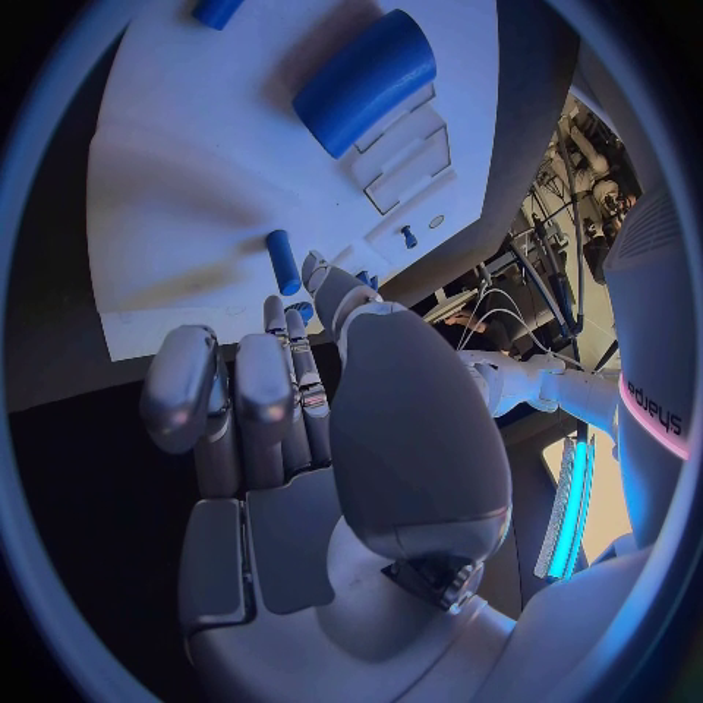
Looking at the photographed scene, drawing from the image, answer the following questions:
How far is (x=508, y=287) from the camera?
120.6 cm

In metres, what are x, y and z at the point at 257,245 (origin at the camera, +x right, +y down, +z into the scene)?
(-0.071, -0.068, 0.141)

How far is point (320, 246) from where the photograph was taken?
7.19 inches

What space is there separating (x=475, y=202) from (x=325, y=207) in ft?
0.737

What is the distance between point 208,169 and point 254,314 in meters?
0.168

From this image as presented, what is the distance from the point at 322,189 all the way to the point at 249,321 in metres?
0.170

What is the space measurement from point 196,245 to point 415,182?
0.551 ft

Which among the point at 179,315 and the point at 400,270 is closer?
the point at 179,315

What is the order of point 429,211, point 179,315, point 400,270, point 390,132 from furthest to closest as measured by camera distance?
1. point 400,270
2. point 429,211
3. point 179,315
4. point 390,132

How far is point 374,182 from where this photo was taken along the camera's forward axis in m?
0.114

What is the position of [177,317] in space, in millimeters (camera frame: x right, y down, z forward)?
(-163, -26, 150)

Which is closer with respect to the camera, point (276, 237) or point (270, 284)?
point (276, 237)

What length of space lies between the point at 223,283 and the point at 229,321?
6.9 cm

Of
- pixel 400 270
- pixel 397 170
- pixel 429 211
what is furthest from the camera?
pixel 400 270

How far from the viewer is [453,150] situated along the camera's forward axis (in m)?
0.123

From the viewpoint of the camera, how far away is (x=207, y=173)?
7.5 centimetres

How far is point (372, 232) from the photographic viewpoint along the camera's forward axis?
19.8cm

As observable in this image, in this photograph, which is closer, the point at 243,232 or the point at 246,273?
the point at 243,232

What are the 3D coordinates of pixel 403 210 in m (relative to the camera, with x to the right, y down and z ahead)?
(0.059, -0.115, 0.177)

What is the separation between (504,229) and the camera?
14.21 inches

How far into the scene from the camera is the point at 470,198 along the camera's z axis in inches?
7.89

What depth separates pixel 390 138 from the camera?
0.303 ft

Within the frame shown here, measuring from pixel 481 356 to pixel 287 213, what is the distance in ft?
1.235
